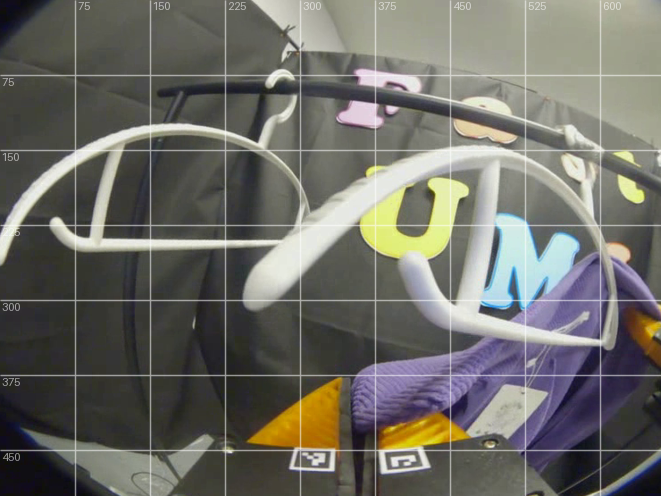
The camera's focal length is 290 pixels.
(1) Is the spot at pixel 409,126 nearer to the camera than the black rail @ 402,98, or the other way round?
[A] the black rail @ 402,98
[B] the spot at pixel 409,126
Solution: A
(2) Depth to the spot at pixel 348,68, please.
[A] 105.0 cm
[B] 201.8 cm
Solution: A
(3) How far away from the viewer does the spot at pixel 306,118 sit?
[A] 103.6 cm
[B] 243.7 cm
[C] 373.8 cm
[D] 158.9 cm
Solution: A
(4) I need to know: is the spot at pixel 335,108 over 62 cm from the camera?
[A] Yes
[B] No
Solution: A
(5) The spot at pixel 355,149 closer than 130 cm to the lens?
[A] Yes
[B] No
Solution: A
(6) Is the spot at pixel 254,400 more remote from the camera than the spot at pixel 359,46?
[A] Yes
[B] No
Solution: B
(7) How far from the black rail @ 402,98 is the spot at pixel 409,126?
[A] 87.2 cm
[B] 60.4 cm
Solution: A
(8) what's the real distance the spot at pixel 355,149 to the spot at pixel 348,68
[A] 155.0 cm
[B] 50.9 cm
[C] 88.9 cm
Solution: B
